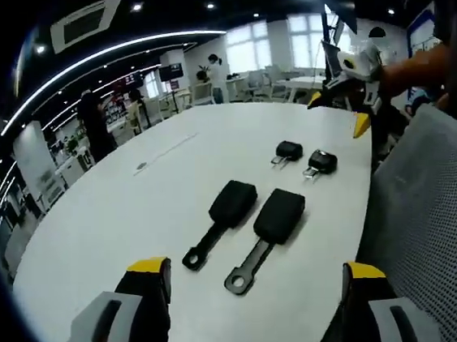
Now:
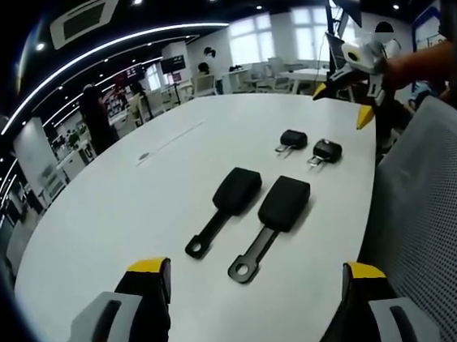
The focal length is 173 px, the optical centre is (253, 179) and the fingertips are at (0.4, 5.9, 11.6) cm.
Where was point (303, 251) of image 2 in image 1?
[297, 263]
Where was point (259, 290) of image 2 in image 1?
[254, 301]
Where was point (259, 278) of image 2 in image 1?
[254, 289]
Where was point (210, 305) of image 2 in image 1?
[206, 315]
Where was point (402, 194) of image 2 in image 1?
[397, 202]
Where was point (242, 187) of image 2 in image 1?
[237, 200]
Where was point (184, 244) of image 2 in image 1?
[182, 256]
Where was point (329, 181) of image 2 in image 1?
[325, 192]
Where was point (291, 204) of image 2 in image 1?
[285, 217]
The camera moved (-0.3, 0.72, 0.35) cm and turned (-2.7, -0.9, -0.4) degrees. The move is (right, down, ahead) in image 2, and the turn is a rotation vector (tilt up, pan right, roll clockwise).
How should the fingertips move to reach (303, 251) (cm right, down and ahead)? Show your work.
Match in image 1: (297, 263)
Lens distortion: too large to triangulate
Depth ≈ 18.9 cm
Right of the camera ≈ 5.9 cm
Down from the camera ≈ 8.7 cm
From the fingertips = (right, down, depth) − fingertips = (5.9, 8.7, 18.9) − (0.4, 5.9, 11.6) = (5.5, 2.8, 7.3) cm
Would the fingertips close on that exact spot? no
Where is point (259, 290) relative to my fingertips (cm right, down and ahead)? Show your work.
Match in image 1: (254, 301)
Lens distortion: too large to triangulate
Depth ≈ 16.1 cm
Right of the camera ≈ 0.6 cm
Down from the camera ≈ 12.2 cm
From the fingertips = (right, down, depth) − fingertips = (0.6, 12.2, 16.1) − (0.4, 5.9, 11.6) = (0.2, 6.3, 4.5) cm
Would the fingertips close on that exact spot? no
